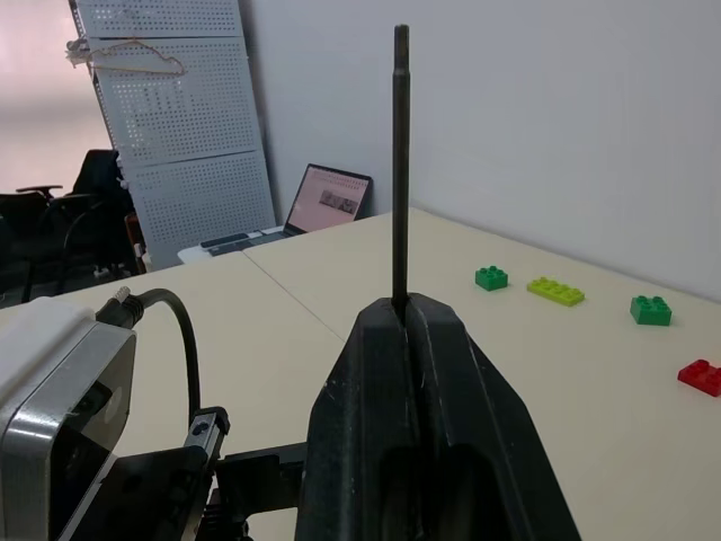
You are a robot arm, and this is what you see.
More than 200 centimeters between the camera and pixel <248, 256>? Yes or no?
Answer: no
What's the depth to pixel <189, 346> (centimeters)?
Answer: 22.7 centimeters
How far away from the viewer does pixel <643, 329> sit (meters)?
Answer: 0.485 meters
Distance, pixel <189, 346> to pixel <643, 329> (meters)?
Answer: 0.482 meters
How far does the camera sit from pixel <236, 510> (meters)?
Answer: 0.172 meters
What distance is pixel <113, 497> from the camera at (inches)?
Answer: 5.4 inches
